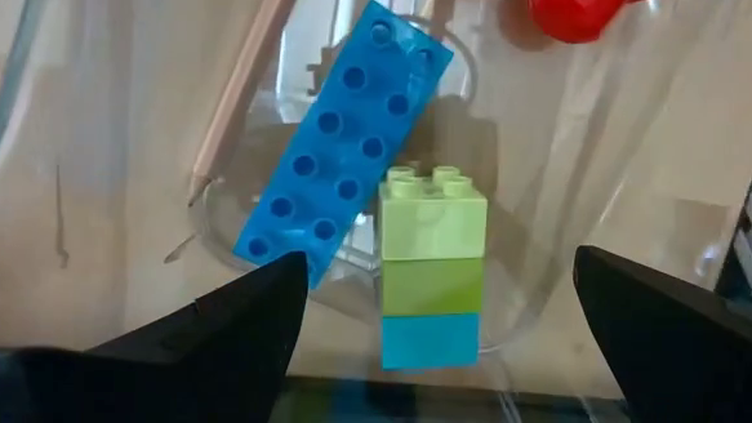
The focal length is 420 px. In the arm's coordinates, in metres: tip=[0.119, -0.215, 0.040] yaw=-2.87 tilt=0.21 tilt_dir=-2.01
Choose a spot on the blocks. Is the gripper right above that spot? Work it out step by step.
Blocks: at (430, 267)
Where the gripper would land: (437, 255)
Offset right in the picture ≈ -0.002 m
Offset up in the picture ≈ -0.004 m
Picture right, in the arm's axes = (cos(yaw), sin(yaw)) = (cos(-2.87), sin(-2.87)) = (-0.963, -0.268)
Picture up, in the arm's axes = (-sin(yaw), cos(yaw)) = (0.268, -0.963)
Move = offset right × picture right + offset up × picture up = -0.002 × (-0.963, -0.268) + (-0.004) × (0.268, -0.963) = (0.001, 0.004) m
Target = tip + move = (0.119, -0.215) + (0.001, 0.004) = (0.120, -0.211) m
Distance to move = √(0.001² + 0.004²) = 0.004 m
Lined up (within 0.02 m)? 0.004 < 0.02, so yes
